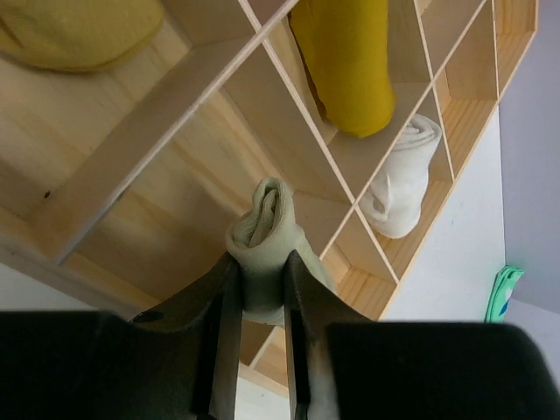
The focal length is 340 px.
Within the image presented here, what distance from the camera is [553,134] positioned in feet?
1.551

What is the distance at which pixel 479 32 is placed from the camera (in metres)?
0.292

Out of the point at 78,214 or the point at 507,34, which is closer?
the point at 78,214

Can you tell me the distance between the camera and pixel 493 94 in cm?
33.1

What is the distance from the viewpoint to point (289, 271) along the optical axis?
0.109m

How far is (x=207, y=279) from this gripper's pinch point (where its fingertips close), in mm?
50

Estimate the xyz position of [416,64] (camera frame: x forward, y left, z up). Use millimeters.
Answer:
(226, -92, 98)

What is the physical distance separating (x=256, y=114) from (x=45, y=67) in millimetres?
92

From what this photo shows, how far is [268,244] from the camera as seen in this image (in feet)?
0.389

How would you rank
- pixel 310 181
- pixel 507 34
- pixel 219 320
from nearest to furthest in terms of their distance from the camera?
pixel 219 320, pixel 310 181, pixel 507 34

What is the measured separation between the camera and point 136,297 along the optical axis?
0.149 meters

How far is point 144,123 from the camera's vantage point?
0.426 ft

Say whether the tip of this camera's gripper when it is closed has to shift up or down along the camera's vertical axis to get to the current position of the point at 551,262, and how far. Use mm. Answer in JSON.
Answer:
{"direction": "down", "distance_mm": 85}

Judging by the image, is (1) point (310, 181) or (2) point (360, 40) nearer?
(2) point (360, 40)

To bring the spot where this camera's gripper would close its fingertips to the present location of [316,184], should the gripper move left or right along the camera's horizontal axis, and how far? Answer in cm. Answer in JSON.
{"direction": "right", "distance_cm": 2.8}

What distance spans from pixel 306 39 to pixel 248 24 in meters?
0.073

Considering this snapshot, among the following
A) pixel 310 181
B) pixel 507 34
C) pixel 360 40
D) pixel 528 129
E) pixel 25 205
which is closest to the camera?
pixel 25 205

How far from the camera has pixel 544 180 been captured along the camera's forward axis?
0.541 m

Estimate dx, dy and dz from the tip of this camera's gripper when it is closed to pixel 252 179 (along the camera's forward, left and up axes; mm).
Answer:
(54, 10, 37)

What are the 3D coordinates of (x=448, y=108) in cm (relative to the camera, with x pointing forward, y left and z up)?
(35.7, -17.8, 10.8)

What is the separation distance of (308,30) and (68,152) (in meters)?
0.134

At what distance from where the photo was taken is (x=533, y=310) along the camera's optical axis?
849 mm

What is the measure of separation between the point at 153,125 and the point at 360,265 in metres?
0.213

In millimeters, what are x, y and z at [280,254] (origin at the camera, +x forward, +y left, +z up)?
(121, -1, -15)

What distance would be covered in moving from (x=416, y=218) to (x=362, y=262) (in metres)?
0.058

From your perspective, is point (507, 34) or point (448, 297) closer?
point (507, 34)

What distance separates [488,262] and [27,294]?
74.1 centimetres
